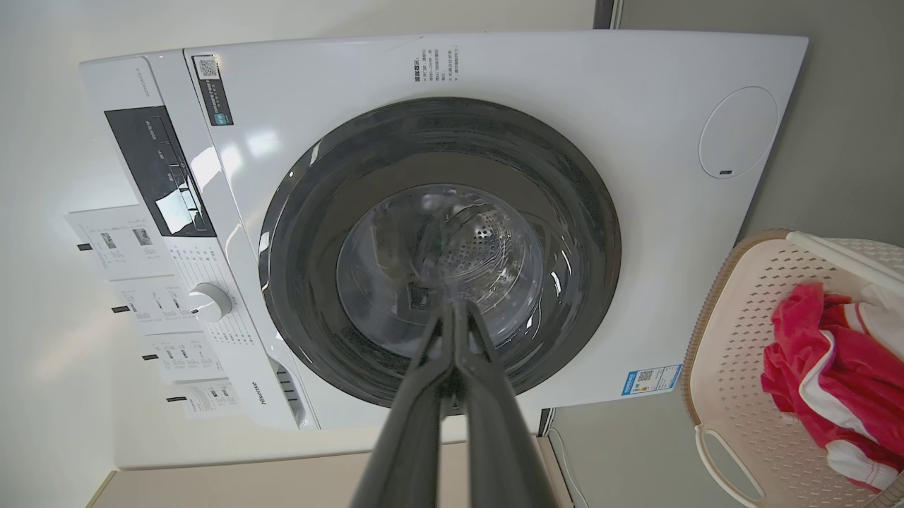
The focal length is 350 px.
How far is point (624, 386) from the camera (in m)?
0.698
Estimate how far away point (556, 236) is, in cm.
49.9
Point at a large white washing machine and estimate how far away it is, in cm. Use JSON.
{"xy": [381, 175], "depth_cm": 43.0}
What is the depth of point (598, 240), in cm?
49.3
